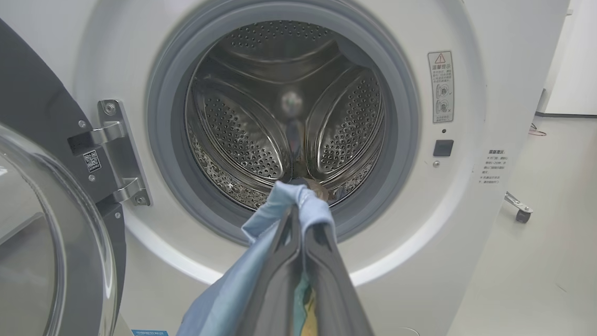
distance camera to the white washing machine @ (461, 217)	35 cm
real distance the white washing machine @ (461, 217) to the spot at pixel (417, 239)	7 cm
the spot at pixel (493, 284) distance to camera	75 cm
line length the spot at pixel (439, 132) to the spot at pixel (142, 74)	35 cm
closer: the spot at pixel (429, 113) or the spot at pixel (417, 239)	the spot at pixel (429, 113)
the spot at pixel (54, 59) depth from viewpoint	27 cm
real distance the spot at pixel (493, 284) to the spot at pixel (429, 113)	75 cm
